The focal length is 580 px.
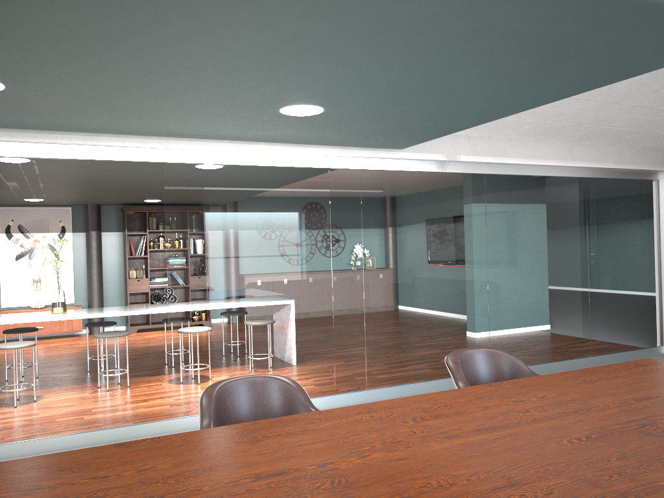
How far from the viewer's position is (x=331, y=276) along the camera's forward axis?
4.53 meters

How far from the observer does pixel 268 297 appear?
4.31 metres

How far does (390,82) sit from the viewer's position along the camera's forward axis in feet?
8.97

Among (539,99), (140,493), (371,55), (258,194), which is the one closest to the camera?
(140,493)

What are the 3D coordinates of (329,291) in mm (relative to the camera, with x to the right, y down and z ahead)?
(-18, 334, 4523)

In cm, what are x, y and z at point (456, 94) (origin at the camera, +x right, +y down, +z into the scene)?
(65, -81, 301)

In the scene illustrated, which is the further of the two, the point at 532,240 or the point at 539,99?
the point at 532,240

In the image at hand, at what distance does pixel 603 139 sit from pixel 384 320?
8.95 feet

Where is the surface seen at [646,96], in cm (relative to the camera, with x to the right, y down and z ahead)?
(208, -101, 380)

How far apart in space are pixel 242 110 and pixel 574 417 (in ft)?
7.54

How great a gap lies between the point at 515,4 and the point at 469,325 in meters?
3.59

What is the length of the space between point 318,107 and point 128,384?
3528mm

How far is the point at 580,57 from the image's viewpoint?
96.3 inches

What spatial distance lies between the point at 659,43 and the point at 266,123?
2.13 meters

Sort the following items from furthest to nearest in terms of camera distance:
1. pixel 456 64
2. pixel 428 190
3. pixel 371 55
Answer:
pixel 428 190, pixel 456 64, pixel 371 55

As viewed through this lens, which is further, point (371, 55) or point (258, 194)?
point (258, 194)

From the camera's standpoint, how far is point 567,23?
2.06 metres

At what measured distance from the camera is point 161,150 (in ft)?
13.0

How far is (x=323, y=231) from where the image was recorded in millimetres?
4505

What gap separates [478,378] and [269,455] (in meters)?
1.41

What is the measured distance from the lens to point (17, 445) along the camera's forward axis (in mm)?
3586

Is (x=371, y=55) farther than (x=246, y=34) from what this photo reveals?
Yes

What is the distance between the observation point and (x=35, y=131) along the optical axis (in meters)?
3.58
